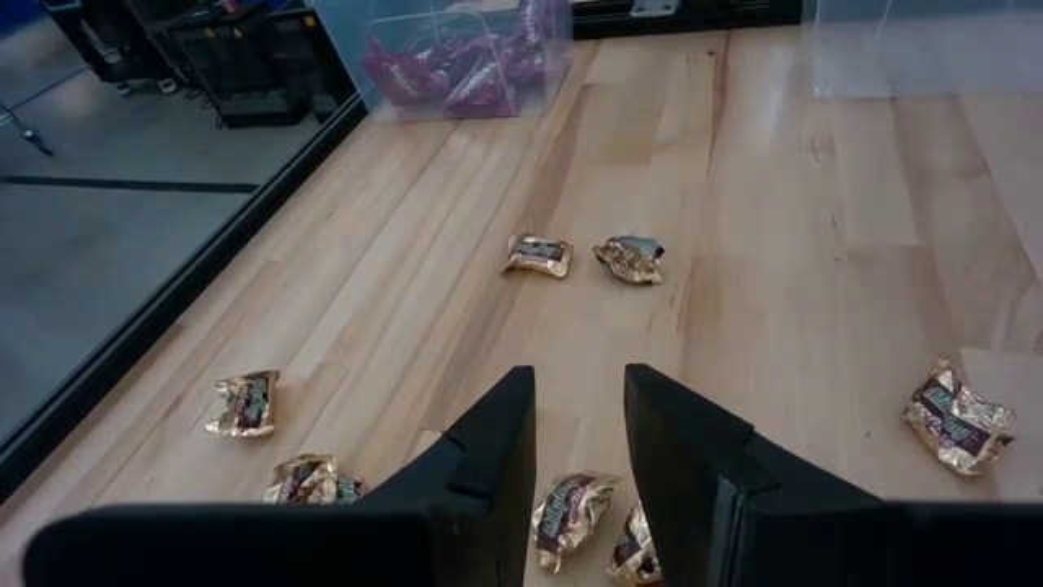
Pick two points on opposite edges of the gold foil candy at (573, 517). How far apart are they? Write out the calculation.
Real size ≈ 2.5 cm
Edge pixels: (544, 500), (593, 530)
Size in pixels = √((593 - 544)² + (530 - 500)²) = 57 px
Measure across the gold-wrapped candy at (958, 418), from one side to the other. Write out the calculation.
Real size ≈ 3.2 cm
Edge pixels: (933, 450), (976, 397)
Size in pixels = √((976 - 933)² + (450 - 397)²) = 68 px
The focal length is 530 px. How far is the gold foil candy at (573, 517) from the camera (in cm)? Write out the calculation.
Distance from the camera = focal length · real size / size in pixels = 530 · 2.5 / 57 = 23.2 cm
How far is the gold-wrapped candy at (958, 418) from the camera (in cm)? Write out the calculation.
Distance from the camera = focal length · real size / size in pixels = 530 · 3.2 / 68 = 24.9 cm
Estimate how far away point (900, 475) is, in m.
0.238
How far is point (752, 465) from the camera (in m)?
0.065
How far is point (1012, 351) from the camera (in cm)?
26.7
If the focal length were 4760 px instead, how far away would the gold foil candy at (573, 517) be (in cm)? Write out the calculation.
Distance from the camera = focal length · real size / size in pixels = 4760 · 2.5 / 57 = 208.8 cm
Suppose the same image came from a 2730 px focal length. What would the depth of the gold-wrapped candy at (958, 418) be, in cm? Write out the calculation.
Distance from the camera = focal length · real size / size in pixels = 2730 · 3.2 / 68 = 128.5 cm
